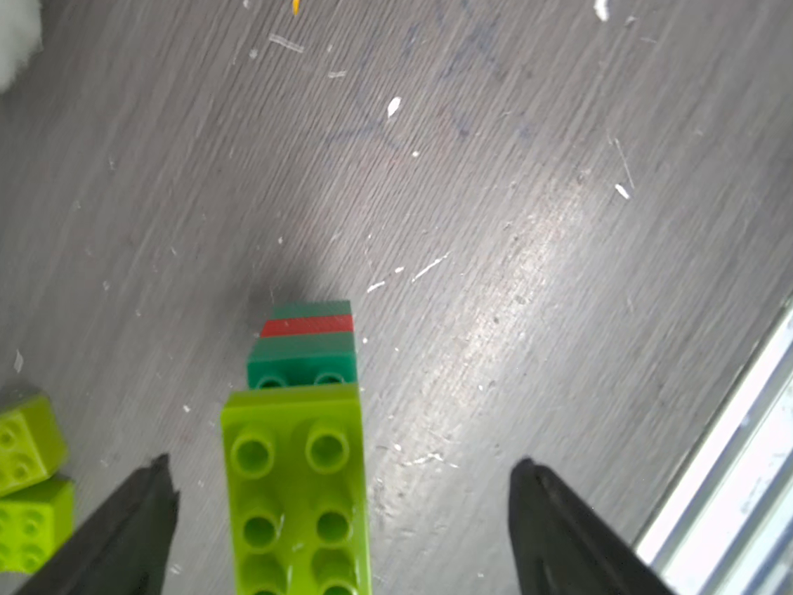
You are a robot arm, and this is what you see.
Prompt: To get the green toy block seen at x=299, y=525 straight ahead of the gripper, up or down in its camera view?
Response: Down.

